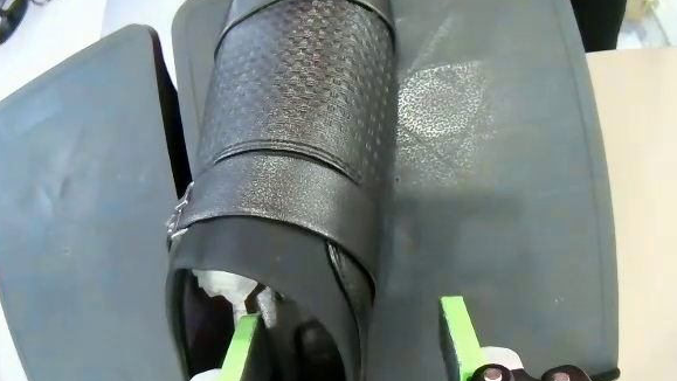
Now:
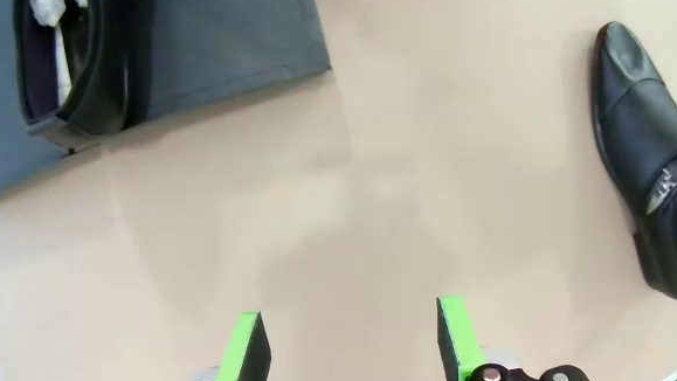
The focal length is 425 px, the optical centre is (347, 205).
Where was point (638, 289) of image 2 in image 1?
out of view
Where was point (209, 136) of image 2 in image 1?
out of view
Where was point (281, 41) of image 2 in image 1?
[572, 339]
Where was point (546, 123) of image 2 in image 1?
out of view
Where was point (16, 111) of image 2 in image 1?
[157, 347]
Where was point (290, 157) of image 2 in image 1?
out of view
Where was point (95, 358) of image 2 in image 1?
out of view
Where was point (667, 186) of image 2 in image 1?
out of view
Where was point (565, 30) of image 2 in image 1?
out of view
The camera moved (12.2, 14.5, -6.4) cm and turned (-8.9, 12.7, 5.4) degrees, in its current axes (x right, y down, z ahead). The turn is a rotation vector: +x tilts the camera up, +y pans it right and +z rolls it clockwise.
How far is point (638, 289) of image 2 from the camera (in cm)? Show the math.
Match in image 1: out of view, so can't triangulate
Depth ~ 35.4 cm
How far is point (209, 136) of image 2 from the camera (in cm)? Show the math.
Match in image 1: out of view, so can't triangulate
Depth ~ 35.2 cm
